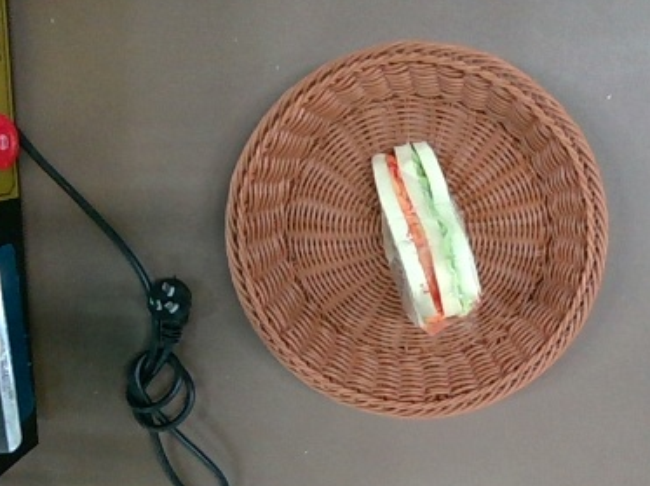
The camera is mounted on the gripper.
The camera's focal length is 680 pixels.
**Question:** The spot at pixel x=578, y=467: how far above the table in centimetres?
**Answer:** 0.0 centimetres

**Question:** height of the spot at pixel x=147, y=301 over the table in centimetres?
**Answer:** 2.7 centimetres

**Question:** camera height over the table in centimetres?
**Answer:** 56.6 centimetres

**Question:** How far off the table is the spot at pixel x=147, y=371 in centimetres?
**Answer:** 1.5 centimetres

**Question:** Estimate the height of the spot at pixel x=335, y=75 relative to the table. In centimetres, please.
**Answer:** 5.7 centimetres

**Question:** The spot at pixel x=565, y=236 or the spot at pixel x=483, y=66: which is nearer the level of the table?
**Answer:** the spot at pixel x=565, y=236

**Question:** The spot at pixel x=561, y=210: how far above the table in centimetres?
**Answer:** 2.8 centimetres

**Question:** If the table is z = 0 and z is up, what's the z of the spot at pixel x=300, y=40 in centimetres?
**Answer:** 0.0 centimetres

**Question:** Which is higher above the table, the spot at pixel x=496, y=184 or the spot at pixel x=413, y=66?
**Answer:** the spot at pixel x=413, y=66

